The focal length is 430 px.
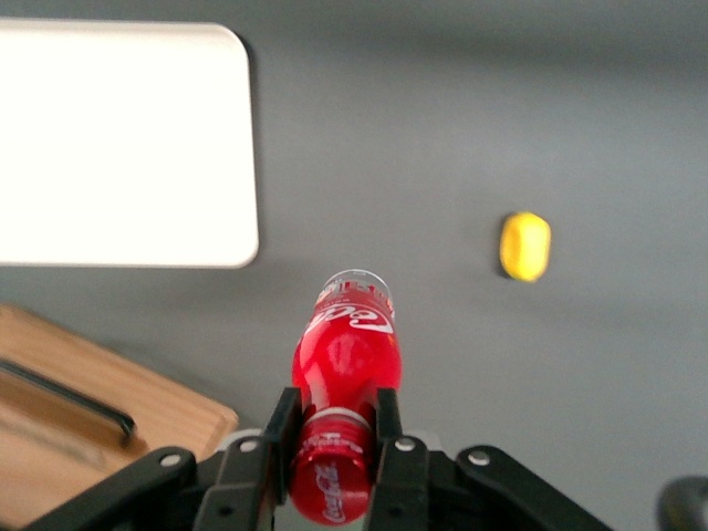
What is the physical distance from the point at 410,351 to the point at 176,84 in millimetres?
429

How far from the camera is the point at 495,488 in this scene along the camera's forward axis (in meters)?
0.09

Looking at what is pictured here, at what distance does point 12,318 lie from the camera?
1.731ft

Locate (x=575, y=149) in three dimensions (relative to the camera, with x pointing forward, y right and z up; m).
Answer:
(0.498, 0.255, 0.137)

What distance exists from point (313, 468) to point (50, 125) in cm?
53.9

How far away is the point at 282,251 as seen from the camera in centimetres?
53.0

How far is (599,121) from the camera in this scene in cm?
48.9

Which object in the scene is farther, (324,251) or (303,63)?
(324,251)

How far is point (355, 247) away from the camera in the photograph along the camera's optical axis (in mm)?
529

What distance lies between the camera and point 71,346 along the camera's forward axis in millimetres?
536

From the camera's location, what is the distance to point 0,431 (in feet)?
1.31

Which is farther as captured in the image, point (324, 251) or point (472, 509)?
point (324, 251)

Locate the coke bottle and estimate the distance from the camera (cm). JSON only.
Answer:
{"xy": [345, 352], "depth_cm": 16.9}

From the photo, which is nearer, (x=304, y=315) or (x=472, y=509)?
(x=472, y=509)

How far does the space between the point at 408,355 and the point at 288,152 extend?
304 millimetres

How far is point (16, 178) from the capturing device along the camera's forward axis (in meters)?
0.50

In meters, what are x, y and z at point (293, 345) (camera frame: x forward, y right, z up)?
(0.567, -0.087, -0.106)

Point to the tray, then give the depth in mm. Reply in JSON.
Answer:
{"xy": [123, 143], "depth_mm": 487}

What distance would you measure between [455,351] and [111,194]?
474 mm
